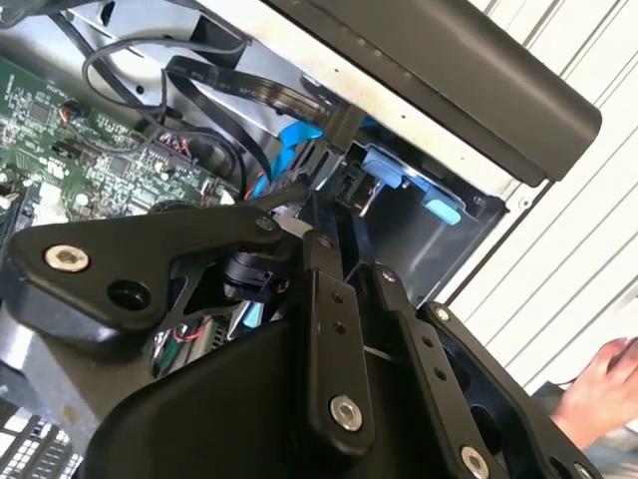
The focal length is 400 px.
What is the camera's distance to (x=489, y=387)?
0.320 ft

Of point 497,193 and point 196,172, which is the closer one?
point 497,193

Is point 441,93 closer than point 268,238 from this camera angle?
No

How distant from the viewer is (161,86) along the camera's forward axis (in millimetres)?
260

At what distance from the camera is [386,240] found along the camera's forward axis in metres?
0.250

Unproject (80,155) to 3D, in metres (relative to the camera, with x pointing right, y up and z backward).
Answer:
(-0.172, 0.060, -0.284)

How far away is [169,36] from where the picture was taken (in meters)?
0.187

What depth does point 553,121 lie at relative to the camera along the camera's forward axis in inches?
5.62

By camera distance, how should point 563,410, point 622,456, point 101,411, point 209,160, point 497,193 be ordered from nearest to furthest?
point 101,411
point 497,193
point 209,160
point 563,410
point 622,456

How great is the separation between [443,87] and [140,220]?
106mm

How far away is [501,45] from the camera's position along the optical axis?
0.443 ft

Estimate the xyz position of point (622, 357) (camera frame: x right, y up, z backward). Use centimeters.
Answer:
(41.2, -16.2, -52.7)

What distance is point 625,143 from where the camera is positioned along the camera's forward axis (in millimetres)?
312

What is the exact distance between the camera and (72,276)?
6.6 centimetres

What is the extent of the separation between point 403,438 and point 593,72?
0.328m

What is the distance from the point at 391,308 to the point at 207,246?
2.00 inches

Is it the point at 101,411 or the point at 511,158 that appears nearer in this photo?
the point at 101,411

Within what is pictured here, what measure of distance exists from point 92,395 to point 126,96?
26.5 cm

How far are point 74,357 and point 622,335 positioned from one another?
0.656 metres

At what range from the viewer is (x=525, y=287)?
37.0 cm

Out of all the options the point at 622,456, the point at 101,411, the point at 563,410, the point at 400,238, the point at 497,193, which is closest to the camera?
the point at 101,411

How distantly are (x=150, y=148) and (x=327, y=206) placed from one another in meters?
0.189

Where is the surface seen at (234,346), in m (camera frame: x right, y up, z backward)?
(-0.016, -0.021, -0.077)
